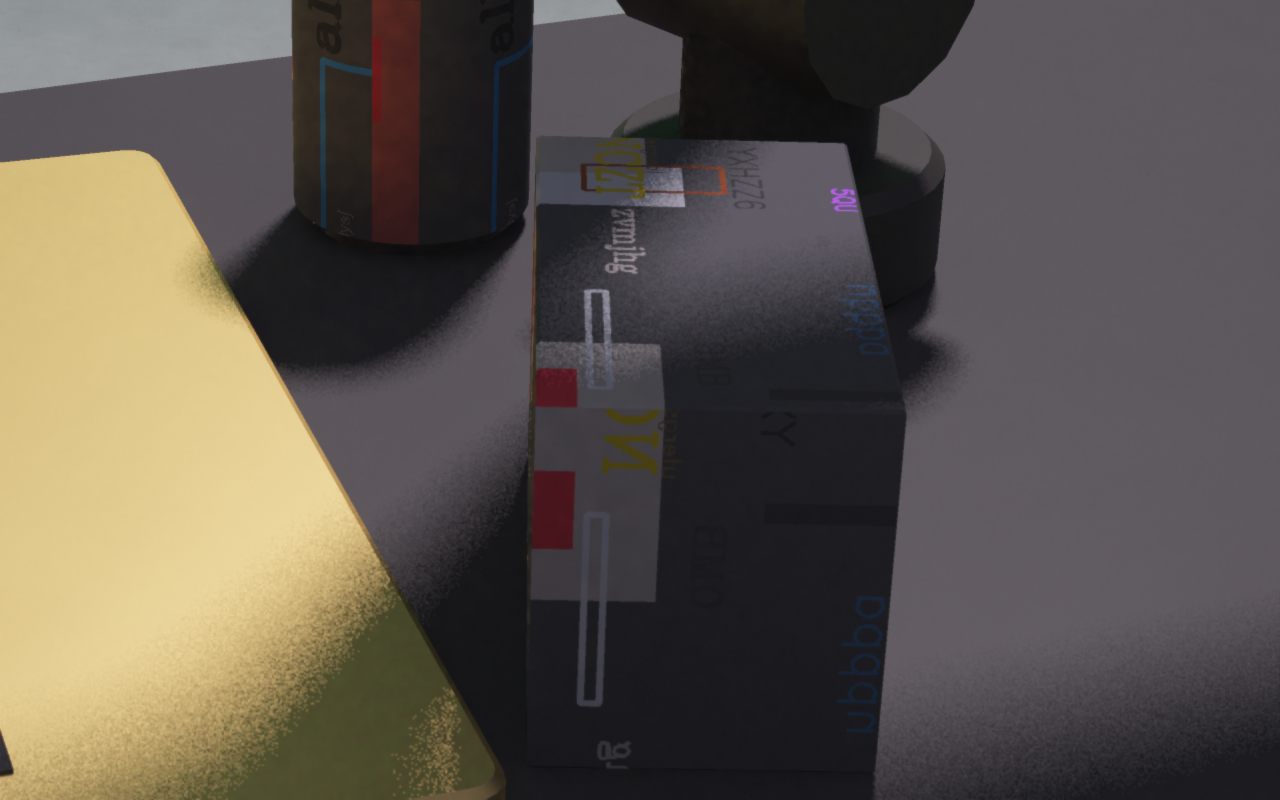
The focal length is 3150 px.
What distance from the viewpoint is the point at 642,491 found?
0.601 m

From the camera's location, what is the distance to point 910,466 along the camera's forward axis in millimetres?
749

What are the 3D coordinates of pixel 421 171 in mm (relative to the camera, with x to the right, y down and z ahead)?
(-57, -60, 827)

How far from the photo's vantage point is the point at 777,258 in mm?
654

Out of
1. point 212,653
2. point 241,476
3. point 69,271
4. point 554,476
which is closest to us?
point 554,476

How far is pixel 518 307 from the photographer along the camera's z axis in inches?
32.21

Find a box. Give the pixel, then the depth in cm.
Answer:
[707,459], 59.8 cm

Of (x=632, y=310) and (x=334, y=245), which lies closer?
(x=632, y=310)

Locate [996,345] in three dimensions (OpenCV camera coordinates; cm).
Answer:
(9.2, -1.4, 80.9)

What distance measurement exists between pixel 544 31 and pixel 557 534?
41.8 centimetres

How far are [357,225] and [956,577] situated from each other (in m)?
0.215

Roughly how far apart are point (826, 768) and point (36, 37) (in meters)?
2.915

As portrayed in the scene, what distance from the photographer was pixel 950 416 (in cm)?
77.3

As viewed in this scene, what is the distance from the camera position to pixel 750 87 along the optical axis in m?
0.801

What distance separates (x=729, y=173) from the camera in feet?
2.272

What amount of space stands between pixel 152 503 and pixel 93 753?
99mm

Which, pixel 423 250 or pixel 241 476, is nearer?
pixel 241 476

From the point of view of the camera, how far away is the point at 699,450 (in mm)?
597
